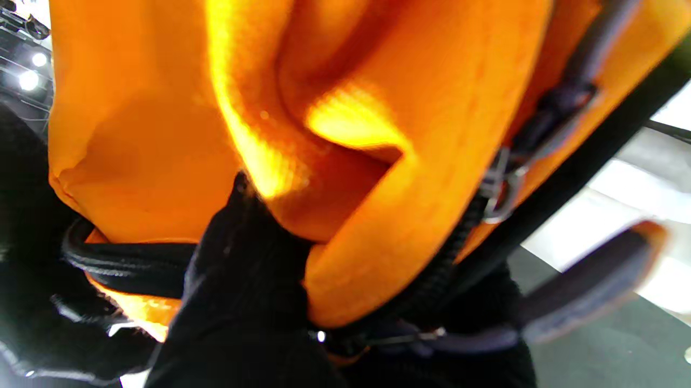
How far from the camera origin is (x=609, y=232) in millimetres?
460

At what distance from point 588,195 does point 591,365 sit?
26.4 centimetres

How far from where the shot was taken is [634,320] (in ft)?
1.40

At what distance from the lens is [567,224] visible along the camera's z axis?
0.49 metres

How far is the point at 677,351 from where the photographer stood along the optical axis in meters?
0.40

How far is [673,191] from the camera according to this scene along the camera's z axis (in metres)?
0.42

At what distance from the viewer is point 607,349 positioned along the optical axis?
0.43 metres

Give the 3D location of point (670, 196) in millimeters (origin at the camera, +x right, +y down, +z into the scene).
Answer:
(487, -14, 424)

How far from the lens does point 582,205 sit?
0.49 meters

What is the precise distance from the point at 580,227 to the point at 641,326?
0.522 feet

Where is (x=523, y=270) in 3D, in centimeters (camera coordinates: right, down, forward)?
(32.0, 11.2, 50.8)

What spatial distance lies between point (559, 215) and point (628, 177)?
4.22 inches

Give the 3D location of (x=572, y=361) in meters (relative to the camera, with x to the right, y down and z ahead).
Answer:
(0.357, 0.237, 0.444)

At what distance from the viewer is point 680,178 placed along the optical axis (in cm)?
42.1

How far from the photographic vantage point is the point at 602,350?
0.43 meters
